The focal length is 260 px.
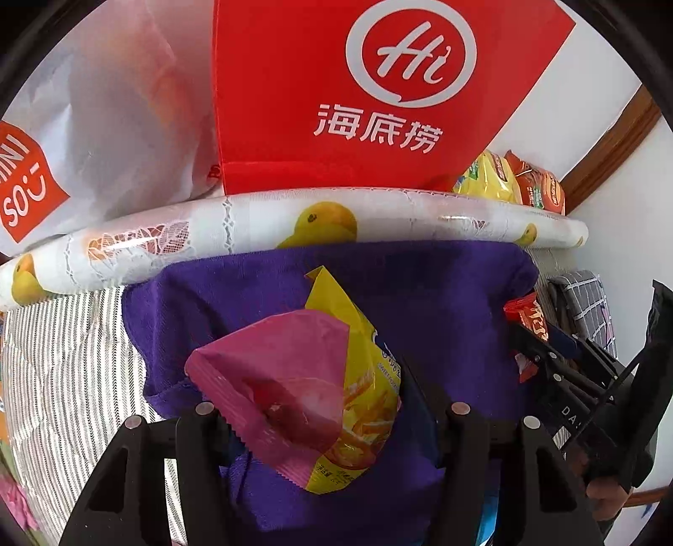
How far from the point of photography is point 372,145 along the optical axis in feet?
0.550

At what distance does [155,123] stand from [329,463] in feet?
0.688

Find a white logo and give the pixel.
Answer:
(355,52)

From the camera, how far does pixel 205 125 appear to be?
0.528 feet

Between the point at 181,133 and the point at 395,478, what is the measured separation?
29.1 centimetres

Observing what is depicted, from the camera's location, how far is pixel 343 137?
0.159 m

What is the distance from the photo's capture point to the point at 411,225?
0.579 feet

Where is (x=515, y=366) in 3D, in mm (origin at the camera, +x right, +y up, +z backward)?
(181, -74, -200)

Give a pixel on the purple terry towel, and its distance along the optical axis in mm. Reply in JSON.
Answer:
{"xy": [421, 294], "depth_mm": 206}

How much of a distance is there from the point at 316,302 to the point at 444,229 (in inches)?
5.32

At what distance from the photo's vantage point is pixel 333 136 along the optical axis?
0.515 feet

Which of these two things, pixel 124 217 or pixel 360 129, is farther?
pixel 360 129

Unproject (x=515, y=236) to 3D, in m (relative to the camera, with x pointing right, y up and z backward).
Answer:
(0.198, 0.060, -0.222)

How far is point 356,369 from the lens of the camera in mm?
91

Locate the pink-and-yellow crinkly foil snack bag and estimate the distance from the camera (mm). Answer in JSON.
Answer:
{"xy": [303, 387], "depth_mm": 83}

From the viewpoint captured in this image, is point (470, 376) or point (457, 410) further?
point (470, 376)

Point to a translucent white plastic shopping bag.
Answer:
[105,105]

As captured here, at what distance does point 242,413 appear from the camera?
2.85 inches

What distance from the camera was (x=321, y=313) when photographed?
0.098 metres

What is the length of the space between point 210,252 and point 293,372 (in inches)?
3.81
